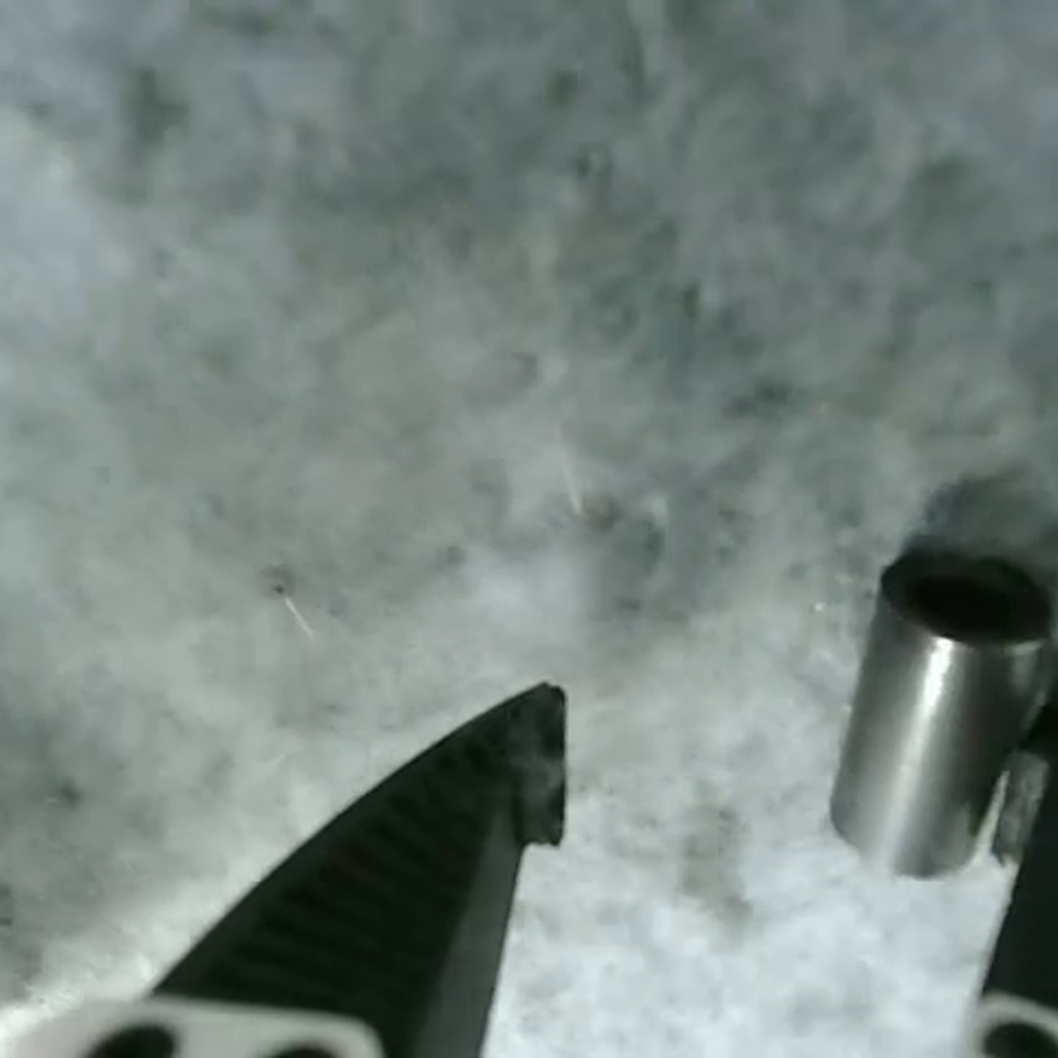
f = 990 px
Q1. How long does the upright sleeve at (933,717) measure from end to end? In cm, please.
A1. Along its longest axis, the upright sleeve at (933,717) measures 3.7 cm.

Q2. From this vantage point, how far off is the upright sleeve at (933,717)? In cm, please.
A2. From the lens, the upright sleeve at (933,717) is about 10.5 cm away.

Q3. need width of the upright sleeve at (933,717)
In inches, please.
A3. Side to side, the width of the upright sleeve at (933,717) is about 0.7 in.

